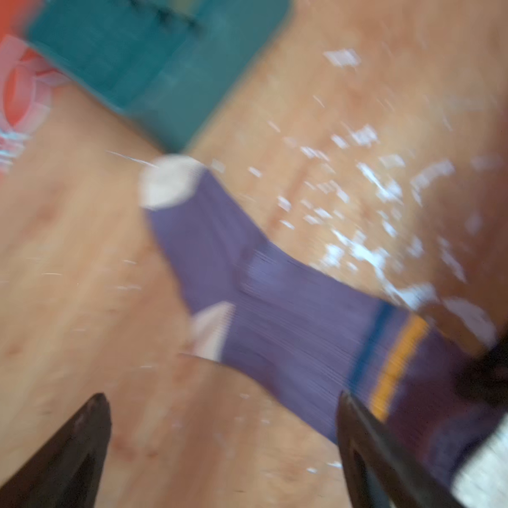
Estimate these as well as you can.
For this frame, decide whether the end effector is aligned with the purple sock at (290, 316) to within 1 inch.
No.
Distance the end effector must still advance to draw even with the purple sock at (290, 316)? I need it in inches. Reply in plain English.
5 inches or so.
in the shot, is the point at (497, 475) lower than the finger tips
Yes.
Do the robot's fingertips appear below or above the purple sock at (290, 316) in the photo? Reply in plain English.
The robot's fingertips appear below the purple sock at (290, 316) in the photo.
